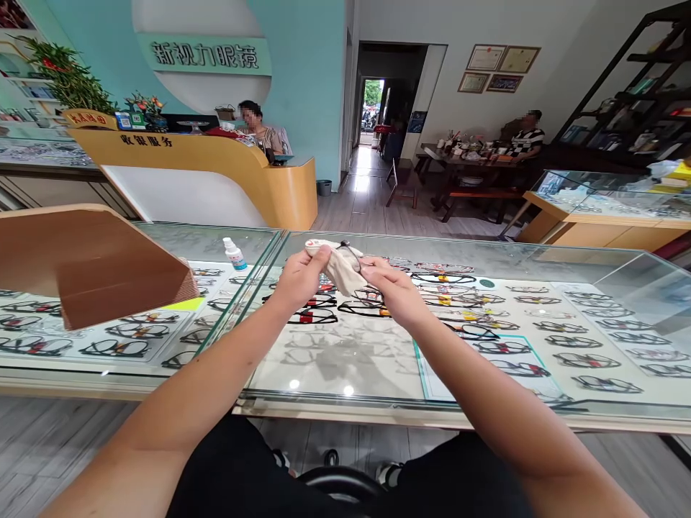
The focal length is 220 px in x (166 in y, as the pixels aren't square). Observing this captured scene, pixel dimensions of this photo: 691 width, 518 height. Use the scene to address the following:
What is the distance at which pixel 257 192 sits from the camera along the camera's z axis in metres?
1.85

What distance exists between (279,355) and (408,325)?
0.42 metres

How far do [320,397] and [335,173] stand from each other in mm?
3373

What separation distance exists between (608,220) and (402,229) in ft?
5.14

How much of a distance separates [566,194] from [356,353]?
2.53 metres

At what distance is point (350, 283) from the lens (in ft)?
0.96

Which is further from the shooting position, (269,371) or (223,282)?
(223,282)

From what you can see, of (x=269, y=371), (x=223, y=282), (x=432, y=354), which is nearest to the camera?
(x=432, y=354)

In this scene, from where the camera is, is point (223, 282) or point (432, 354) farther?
point (223, 282)

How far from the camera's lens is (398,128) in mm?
5209

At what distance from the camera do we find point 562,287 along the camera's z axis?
84.5 centimetres

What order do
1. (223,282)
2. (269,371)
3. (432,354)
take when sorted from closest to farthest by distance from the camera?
(432,354), (269,371), (223,282)

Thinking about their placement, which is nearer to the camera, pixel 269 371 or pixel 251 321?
pixel 251 321

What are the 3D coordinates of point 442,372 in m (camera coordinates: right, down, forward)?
(0.124, 0.193, 0.286)

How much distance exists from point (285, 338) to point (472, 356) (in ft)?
1.57

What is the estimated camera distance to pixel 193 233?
1.03m

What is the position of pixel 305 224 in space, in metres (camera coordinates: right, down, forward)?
(-0.418, -0.481, 2.322)

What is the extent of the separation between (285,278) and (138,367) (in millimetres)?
547

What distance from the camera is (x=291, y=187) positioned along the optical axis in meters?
1.91

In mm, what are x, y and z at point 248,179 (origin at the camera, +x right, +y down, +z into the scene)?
(-761, -834, 1752)

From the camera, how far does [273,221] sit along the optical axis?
2053 millimetres

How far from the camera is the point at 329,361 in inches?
22.07

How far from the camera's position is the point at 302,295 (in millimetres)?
296
